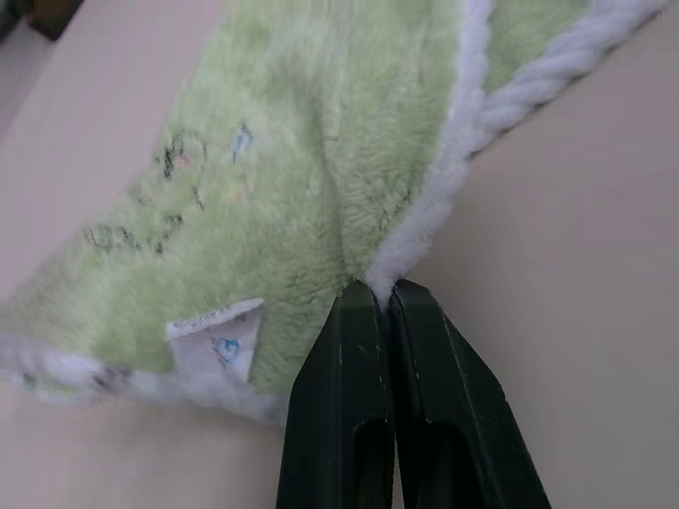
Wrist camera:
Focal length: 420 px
- Which is farther from the spot the photo was taken from, the small label at (218, 334) or the spot at pixel (90, 225)?
a: the small label at (218, 334) b: the spot at pixel (90, 225)
- b
- From the spot at pixel (148, 190), how far is the small label at (218, 334)?
a: 72 mm b: 40 mm
- a
- Out of the spot at pixel (148, 190) and the spot at pixel (392, 40), which is closer in?
a: the spot at pixel (392, 40) b: the spot at pixel (148, 190)
- a
- Measure the spot at pixel (333, 309) to the spot at pixel (311, 230), straight line.
a: 163 mm b: 78 mm c: 343 mm d: 37 mm
- d
- What's the z-distance of the spot at pixel (333, 309) from the camera?
a: 286 mm b: 79 mm c: 150 mm
- b
- What's the length of the vector from the spot at pixel (392, 40) to the spot at pixel (272, 276)?
a: 102 mm b: 155 mm c: 67 mm
- c
- Checking: how far is the spot at pixel (378, 31) from my camera right now?
a: 15 mm b: 55 mm c: 29 mm d: 103 mm
- d
